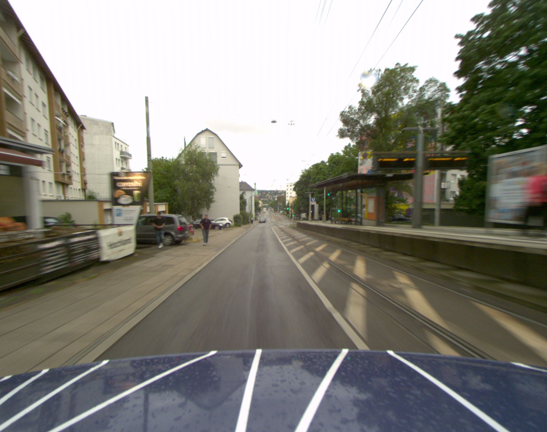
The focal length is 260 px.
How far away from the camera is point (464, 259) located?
23.8 feet

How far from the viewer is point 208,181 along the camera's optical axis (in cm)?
3870

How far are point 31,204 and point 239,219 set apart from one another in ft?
109

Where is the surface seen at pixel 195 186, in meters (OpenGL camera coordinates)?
(-11.40, 4.23, -36.25)

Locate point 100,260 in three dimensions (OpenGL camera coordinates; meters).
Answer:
(-4.95, -1.26, -6.94)

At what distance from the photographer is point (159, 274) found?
291 inches

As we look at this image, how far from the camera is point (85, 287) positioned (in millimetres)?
5745

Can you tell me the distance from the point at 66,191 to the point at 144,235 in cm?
2926

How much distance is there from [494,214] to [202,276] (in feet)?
27.8

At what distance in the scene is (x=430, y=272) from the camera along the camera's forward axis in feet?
25.9

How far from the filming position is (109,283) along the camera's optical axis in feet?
20.4

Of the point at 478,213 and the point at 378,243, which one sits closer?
the point at 378,243

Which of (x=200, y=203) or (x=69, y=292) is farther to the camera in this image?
(x=200, y=203)

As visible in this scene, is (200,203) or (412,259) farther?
(200,203)

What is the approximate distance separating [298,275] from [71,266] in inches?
271

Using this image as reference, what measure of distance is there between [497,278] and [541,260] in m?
1.29

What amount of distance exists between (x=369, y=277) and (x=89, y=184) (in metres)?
60.1

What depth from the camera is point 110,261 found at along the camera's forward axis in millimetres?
7420

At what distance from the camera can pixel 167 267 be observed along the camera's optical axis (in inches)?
336

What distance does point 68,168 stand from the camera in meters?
33.4

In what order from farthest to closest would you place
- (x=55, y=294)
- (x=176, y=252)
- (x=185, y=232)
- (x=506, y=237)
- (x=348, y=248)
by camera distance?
(x=348, y=248), (x=185, y=232), (x=176, y=252), (x=506, y=237), (x=55, y=294)

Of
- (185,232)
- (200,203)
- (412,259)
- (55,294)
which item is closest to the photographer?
(55,294)

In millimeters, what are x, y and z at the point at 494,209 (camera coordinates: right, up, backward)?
(6149, 161, -7535)
